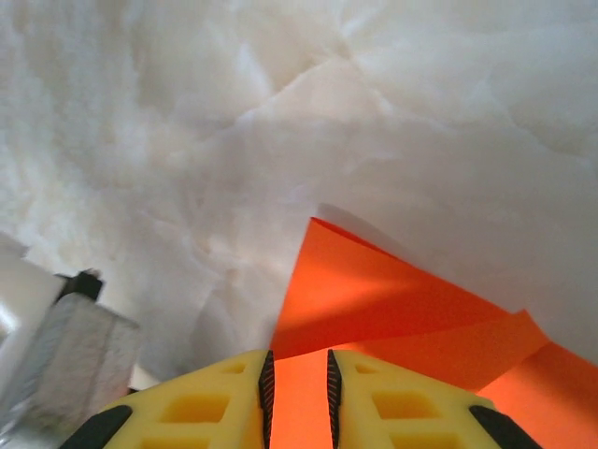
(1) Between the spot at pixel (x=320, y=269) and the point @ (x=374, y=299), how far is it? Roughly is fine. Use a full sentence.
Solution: The segment joining the point @ (x=374, y=299) and the spot at pixel (x=320, y=269) has a length of 22 millimeters.
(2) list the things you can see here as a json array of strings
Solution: ["folded orange paper", "yellow gripper fingers", "pale marbled surface", "grey blocky object"]
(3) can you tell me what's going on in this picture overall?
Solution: a yellow gripper with dark pads is held over a folded piece of orange paper on a pale, marbled surface. there's also a grey, blocky object with something white beside it at the left edge.
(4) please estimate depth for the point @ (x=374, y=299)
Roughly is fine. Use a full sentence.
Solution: Measured from the camera, the point @ (x=374, y=299) is 117 millimeters away.
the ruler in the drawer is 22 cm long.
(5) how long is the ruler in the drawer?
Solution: 22 cm
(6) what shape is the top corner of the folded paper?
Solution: pointed, like a triangle
